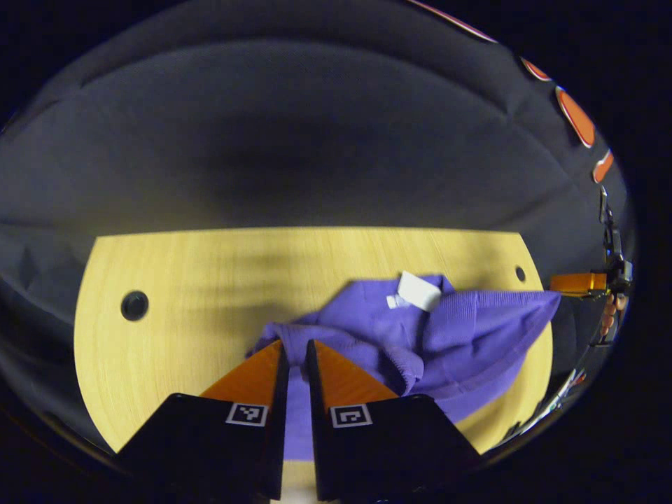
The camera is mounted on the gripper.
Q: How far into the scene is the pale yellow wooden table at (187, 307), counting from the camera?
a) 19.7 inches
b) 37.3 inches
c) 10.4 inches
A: c
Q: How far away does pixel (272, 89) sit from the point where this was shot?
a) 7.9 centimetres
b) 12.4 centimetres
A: b
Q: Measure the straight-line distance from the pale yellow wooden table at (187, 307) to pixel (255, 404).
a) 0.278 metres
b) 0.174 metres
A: a
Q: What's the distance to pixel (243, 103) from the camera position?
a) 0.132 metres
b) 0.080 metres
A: a
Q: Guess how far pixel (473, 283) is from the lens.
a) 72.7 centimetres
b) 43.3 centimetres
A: b
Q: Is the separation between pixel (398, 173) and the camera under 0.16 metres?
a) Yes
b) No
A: b
